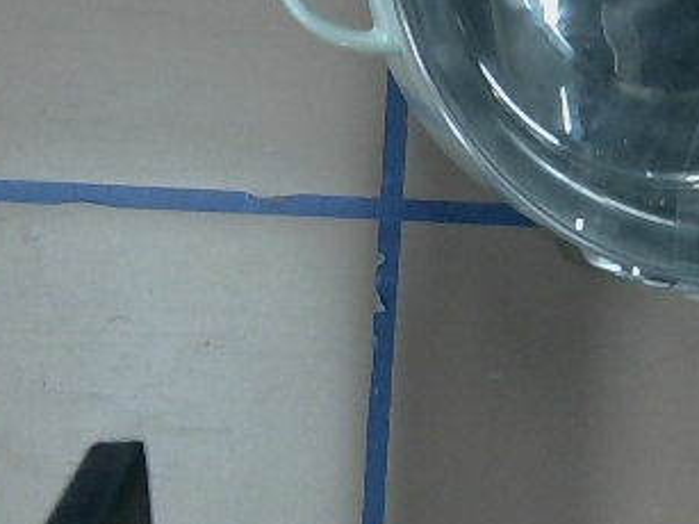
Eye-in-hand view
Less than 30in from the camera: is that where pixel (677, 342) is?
yes
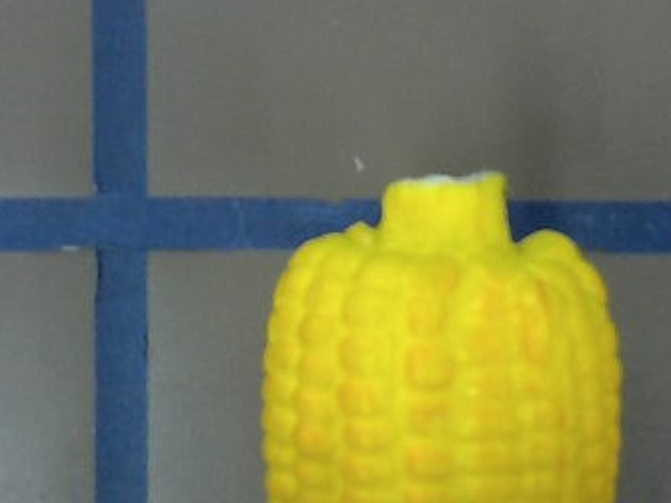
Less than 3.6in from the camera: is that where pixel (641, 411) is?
no
